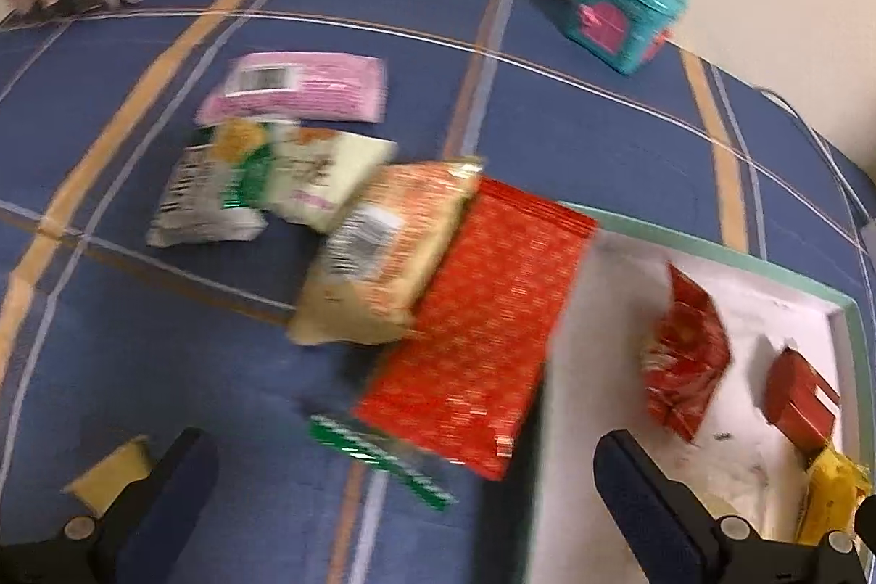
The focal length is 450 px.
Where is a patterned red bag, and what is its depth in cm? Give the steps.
Pixel: (478, 330)
Edges: (423, 296), (547, 352)
Size in pixels = √((547 - 423)² + (352 - 296)²) = 136 px
Actual size ≈ 5.5 cm
Depth = focal length × actual size / size in pixels = 450 × 5.5 / 136 = 18.2 cm
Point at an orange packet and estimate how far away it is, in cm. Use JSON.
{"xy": [383, 257], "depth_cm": 17.9}
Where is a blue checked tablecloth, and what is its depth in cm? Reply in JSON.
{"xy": [43, 170], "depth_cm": 22.8}
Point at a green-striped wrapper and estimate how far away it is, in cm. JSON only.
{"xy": [376, 457], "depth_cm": 17.9}
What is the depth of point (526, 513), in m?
0.169
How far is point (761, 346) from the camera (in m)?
0.223
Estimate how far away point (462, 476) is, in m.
0.187
